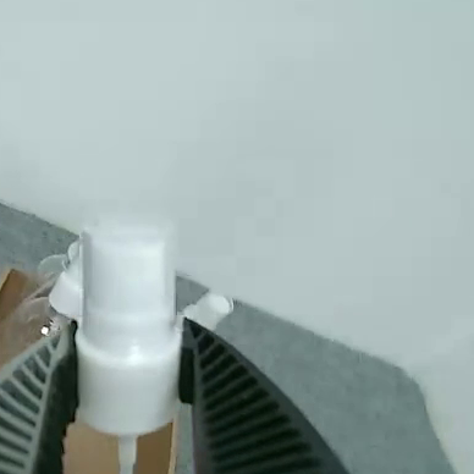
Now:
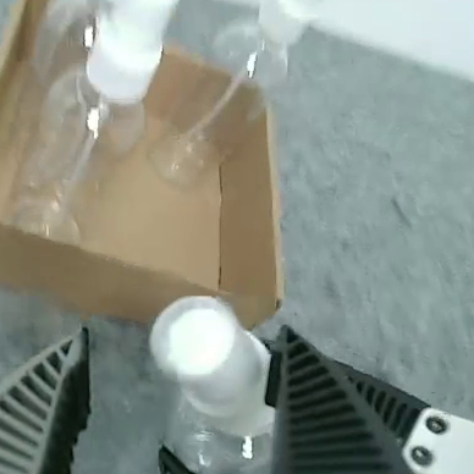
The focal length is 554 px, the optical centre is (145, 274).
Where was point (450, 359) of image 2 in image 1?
out of view
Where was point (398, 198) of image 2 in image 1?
hidden
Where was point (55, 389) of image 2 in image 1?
on the gripper
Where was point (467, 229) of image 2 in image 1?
out of view
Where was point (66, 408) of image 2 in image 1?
on the gripper
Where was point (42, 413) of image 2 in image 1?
on the gripper
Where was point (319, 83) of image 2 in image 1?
hidden
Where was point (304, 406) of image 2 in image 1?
on the gripper
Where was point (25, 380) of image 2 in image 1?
on the gripper
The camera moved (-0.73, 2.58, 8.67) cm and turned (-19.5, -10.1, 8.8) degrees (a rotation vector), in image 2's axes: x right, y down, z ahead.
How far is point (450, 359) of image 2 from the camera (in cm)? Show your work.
Same point in image 1: out of view, so can't triangulate
Depth by eye ≈ 38.3 cm
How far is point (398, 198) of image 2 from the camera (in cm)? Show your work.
Same point in image 1: hidden, so can't triangulate
Depth by eye ≈ 43.1 cm
